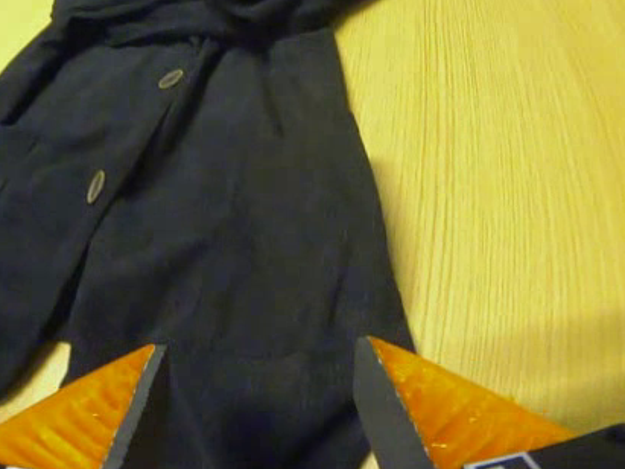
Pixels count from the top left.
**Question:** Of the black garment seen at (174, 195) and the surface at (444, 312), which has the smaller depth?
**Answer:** the surface at (444, 312)

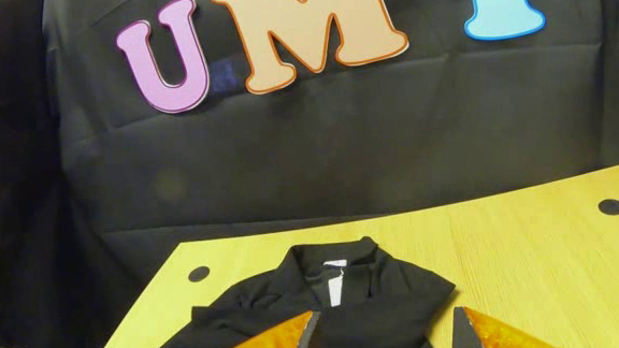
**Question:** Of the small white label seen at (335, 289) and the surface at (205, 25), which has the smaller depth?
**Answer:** the small white label seen at (335, 289)

